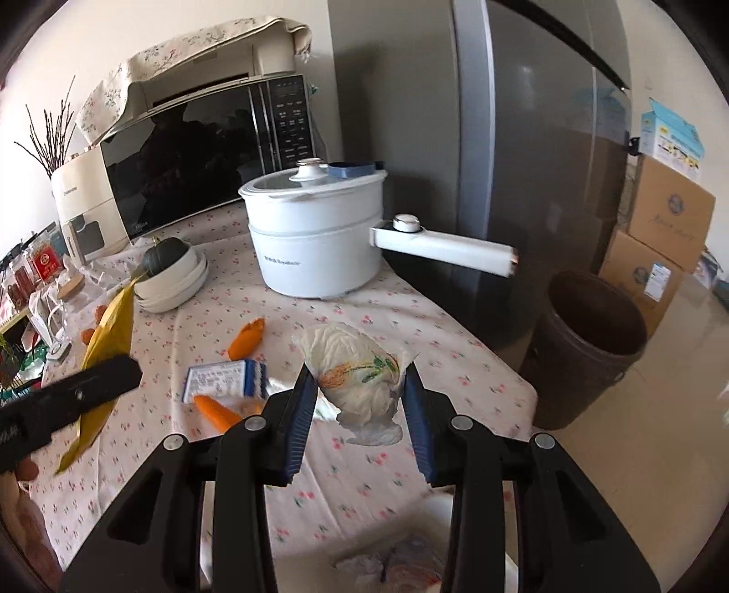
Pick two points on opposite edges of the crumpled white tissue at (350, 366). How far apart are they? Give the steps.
Real size ≈ 4.0 cm
Edges: (341, 425), (357, 330)
Size in the image = √((357 − 341)² + (425 − 330)²) = 96 px
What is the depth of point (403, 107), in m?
0.463
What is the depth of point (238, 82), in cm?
38.4
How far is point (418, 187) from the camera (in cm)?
53.1
